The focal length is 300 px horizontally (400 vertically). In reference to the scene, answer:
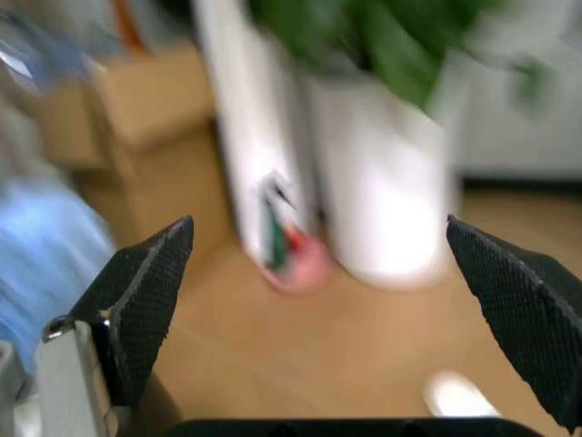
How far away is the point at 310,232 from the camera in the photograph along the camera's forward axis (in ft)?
3.605

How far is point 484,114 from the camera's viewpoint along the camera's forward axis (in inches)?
39.24

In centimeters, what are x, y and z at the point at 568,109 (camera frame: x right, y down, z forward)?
(84.3, -25.2, 87.1)

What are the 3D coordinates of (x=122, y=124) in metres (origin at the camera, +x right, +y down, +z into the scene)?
(-0.434, -0.193, 0.772)

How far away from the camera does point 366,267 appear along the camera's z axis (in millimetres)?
815

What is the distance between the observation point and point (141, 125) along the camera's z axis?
806mm

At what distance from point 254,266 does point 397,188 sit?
0.521 metres

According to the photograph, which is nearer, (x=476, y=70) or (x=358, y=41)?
(x=358, y=41)

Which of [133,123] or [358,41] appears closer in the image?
[358,41]

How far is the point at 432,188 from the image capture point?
727 millimetres

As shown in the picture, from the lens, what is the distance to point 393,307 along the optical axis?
74.5 cm

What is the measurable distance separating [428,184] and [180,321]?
0.746 metres

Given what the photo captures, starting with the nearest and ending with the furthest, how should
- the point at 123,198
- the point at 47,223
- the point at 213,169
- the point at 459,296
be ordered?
the point at 47,223 → the point at 459,296 → the point at 123,198 → the point at 213,169

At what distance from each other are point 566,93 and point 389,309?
0.735 meters

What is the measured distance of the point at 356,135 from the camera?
0.707m

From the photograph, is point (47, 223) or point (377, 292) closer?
point (47, 223)

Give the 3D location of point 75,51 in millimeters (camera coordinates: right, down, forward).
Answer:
(-864, -523, 1197)

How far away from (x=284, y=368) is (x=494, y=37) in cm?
97.5

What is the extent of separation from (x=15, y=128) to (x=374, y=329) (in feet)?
4.847

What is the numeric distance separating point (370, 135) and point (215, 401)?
1.885 ft

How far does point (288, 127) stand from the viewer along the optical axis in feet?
3.152

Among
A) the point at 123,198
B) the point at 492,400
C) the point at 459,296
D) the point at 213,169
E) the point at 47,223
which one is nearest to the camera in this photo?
the point at 47,223

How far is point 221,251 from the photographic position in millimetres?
1137
